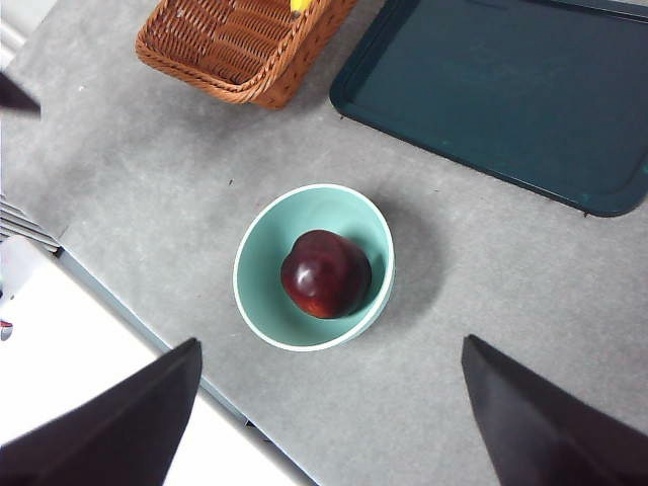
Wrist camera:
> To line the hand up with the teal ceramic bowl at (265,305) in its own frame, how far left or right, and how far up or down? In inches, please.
left 1.9 and down 3.6
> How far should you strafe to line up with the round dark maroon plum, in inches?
left 0.2
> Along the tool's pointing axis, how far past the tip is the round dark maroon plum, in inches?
6.6
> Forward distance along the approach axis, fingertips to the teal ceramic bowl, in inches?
7.5
